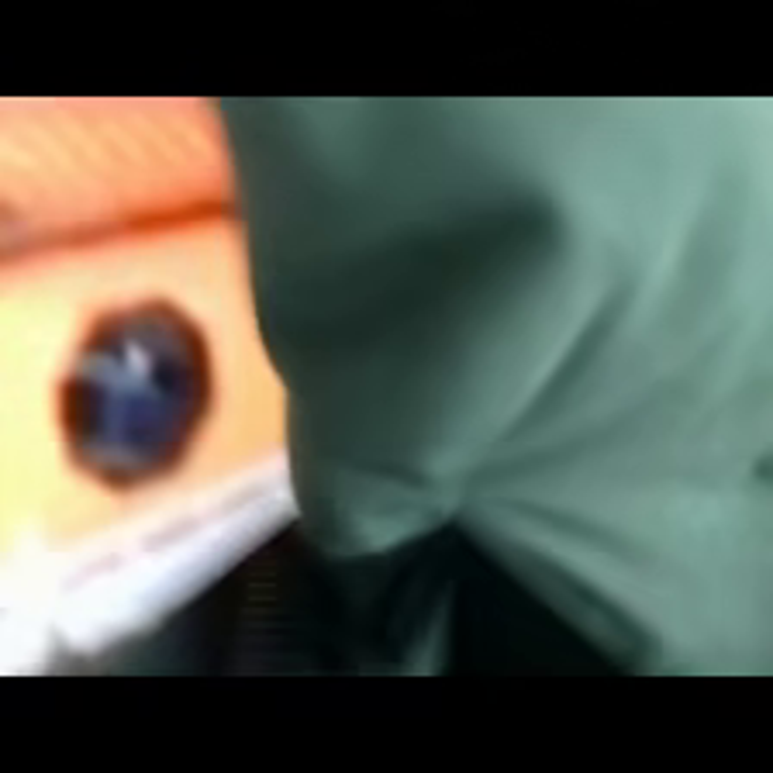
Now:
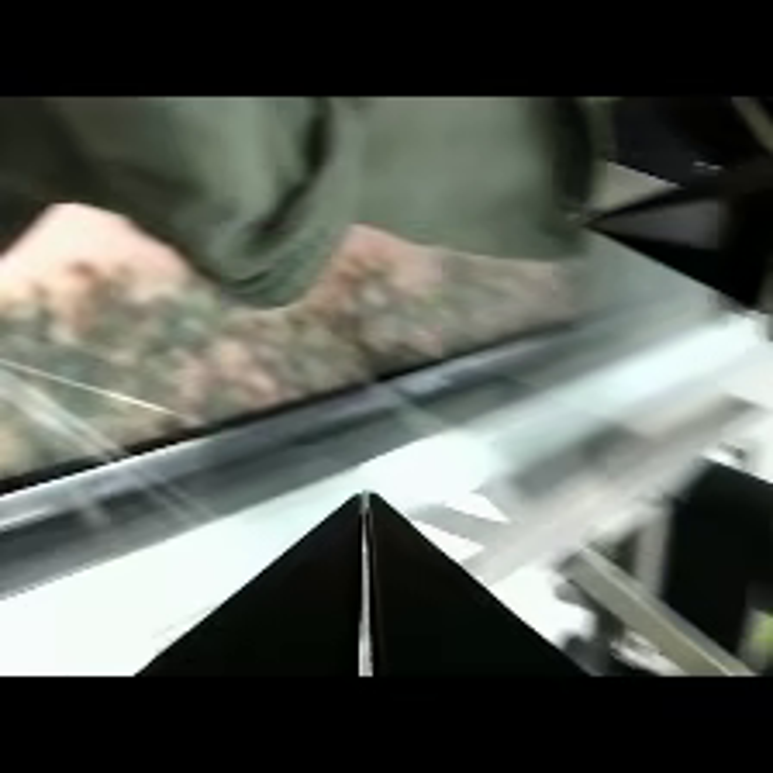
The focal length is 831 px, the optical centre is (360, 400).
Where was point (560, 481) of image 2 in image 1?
out of view
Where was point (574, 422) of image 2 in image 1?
out of view
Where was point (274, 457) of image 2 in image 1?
out of view
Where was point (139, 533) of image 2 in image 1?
out of view
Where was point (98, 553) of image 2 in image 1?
out of view
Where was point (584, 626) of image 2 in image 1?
out of view
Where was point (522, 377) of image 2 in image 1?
out of view
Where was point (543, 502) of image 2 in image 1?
out of view
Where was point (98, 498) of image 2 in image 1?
out of view
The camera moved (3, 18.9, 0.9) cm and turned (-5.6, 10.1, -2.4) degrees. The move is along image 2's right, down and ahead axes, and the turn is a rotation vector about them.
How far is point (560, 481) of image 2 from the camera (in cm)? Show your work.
In image 1: out of view, so can't triangulate
Depth ≈ 49.9 cm
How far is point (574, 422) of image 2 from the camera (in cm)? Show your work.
In image 1: out of view, so can't triangulate
Depth ≈ 49.7 cm
